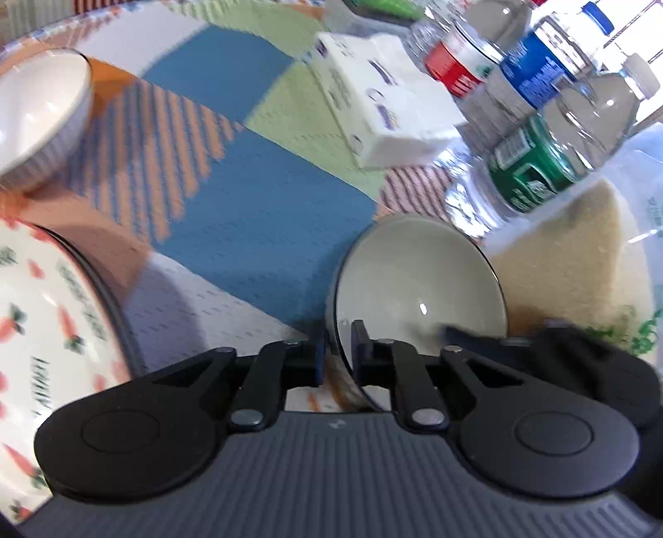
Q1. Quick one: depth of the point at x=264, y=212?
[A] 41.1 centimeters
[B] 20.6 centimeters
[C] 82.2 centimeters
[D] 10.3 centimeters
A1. [B] 20.6 centimeters

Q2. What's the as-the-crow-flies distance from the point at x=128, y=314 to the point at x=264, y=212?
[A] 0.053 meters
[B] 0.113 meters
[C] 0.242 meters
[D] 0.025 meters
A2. [B] 0.113 meters

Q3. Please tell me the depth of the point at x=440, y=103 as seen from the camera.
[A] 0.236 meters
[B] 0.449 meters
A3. [A] 0.236 meters

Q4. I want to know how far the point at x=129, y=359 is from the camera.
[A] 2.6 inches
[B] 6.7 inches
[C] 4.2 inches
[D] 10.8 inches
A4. [C] 4.2 inches

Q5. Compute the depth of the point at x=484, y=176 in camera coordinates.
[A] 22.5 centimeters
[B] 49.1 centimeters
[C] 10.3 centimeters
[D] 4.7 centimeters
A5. [A] 22.5 centimeters

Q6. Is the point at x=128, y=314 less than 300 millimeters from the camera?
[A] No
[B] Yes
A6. [B] Yes

